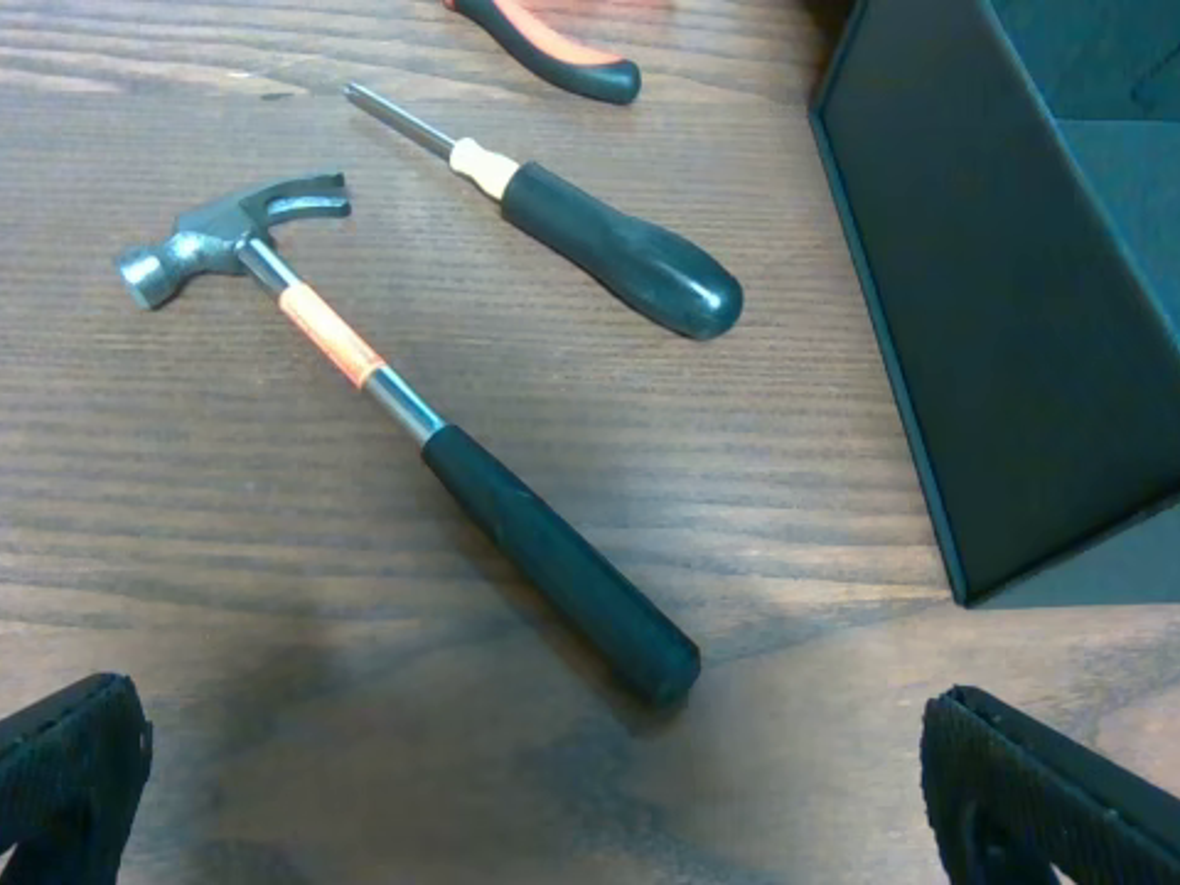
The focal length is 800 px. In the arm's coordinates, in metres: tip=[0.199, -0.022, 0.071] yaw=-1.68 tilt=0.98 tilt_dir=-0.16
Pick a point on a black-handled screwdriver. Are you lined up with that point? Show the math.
Black-handled screwdriver: at (650, 266)
Going straight down, the gripper lands at: (506, 801)
Error right in the image ~ 0.036 m
Error up in the image ~ 0.133 m
Image right, in the arm's axes = (cos(yaw), sin(yaw)) = (cos(-1.68), sin(-1.68)) = (-0.109, -0.994)
Image up, in the arm's axes = (-sin(yaw), cos(yaw)) = (0.994, -0.109)
Move = error right * image right + error up * image up = 0.036 * (-0.109, -0.994) + 0.133 * (0.994, -0.109) = (0.128, -0.050) m
New position = tip + move = (0.199, -0.022) + (0.128, -0.050) = (0.327, -0.072) m
Distance to move = sqrt(0.128**2 + (-0.050)**2) = 0.137 m
Lined up (within 0.02 m)? 0.137 >= 0.02, so no
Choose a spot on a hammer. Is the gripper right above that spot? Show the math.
Hammer: at (220, 244)
Going straight down, the gripper lands at: (506, 801)
Error right in the image ~ -0.081 m
Error up in the image ~ 0.136 m
Image right, in the arm's axes = (cos(yaw), sin(yaw)) = (cos(-1.68), sin(-1.68)) = (-0.109, -0.994)
Image up, in the arm's axes = (-sin(yaw), cos(yaw)) = (0.994, -0.109)
Move = error right * image right + error up * image up = -0.081 * (-0.109, -0.994) + 0.136 * (0.994, -0.109) = (0.144, 0.066) m
New position = tip + move = (0.199, -0.022) + (0.144, 0.066) = (0.343, 0.044) m
Distance to move = sqrt(0.144**2 + 0.066**2) = 0.158 m
Lined up (within 0.02 m)? 0.158 >= 0.02, so no
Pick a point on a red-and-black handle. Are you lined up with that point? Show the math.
Red-and-black handle: at (591, 72)
Going straight down, the gripper lands at: (506, 801)
Error right in the image ~ 0.022 m
Error up in the image ~ 0.222 m
Image right, in the arm's axes = (cos(yaw), sin(yaw)) = (cos(-1.68), sin(-1.68)) = (-0.109, -0.994)
Image up, in the arm's axes = (-sin(yaw), cos(yaw)) = (0.994, -0.109)
Move = error right * image right + error up * image up = 0.022 * (-0.109, -0.994) + 0.222 * (0.994, -0.109) = (0.218, -0.046) m
New position = tip + move = (0.199, -0.022) + (0.218, -0.046) = (0.417, -0.068) m
Distance to move = sqrt(0.218**2 + (-0.046)**2) = 0.223 m
Lined up (within 0.02 m)? 0.223 >= 0.02, so no
